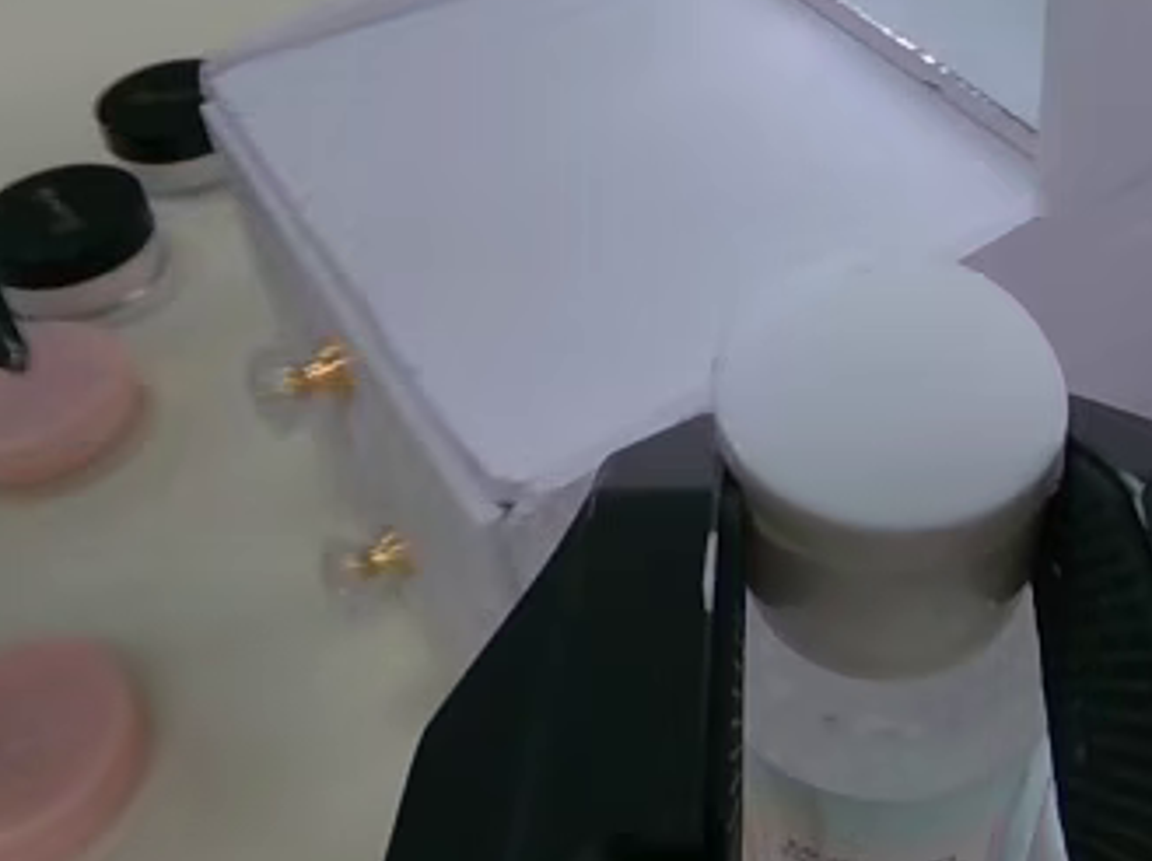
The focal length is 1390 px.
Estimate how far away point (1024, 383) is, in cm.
9.1
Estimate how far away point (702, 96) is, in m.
0.290
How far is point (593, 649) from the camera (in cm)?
6.8
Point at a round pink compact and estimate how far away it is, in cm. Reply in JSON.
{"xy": [15, 757], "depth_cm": 29.9}
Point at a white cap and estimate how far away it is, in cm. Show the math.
Position in the image: (887, 407)
Edges: (860, 272), (948, 658)
Apparent span = sqrt((948 - 860)^2 + (658 - 272)^2) = 396 px
Physical span: about 2.7 cm
Distance from the camera = focal length * physical span / apparent span = 1390 * 2.7 / 396 = 9.5 cm
